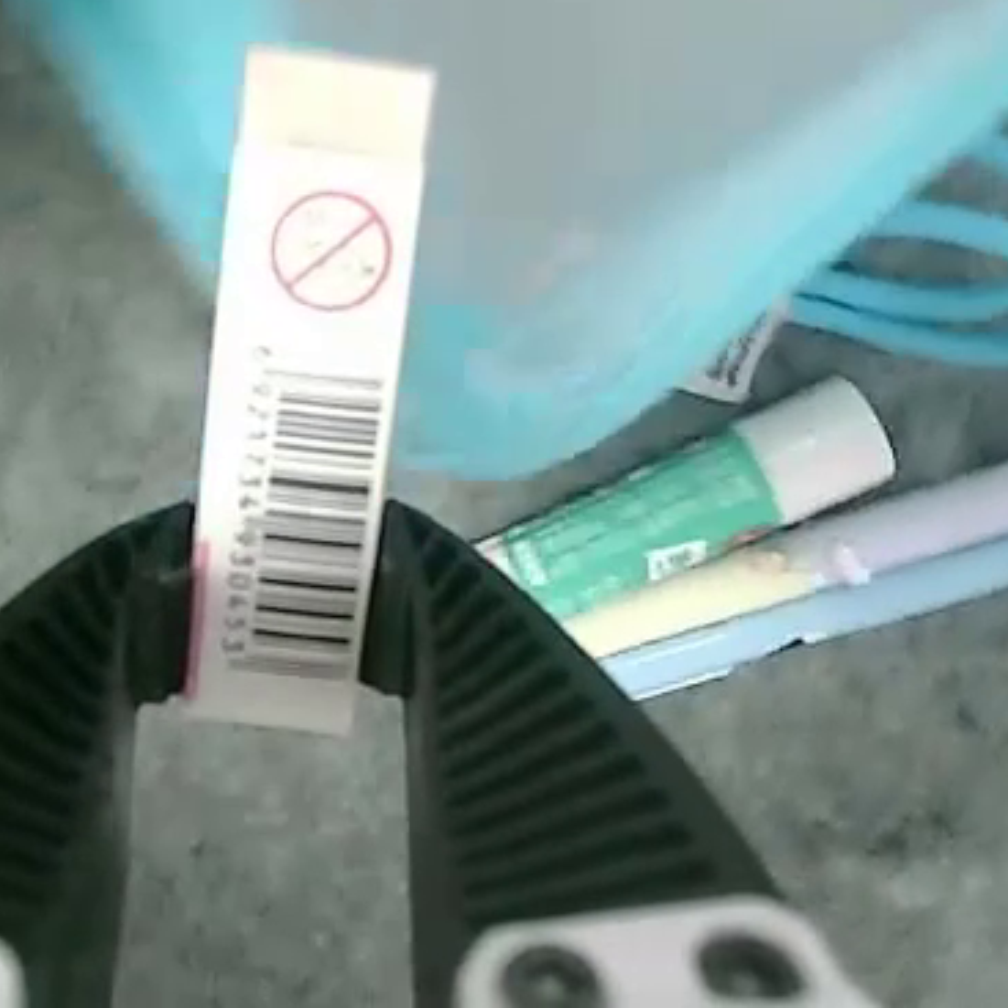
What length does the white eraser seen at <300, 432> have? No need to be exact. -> 65 mm
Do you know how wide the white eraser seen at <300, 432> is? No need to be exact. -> 17 mm
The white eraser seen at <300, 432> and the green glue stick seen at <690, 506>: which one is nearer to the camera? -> the white eraser
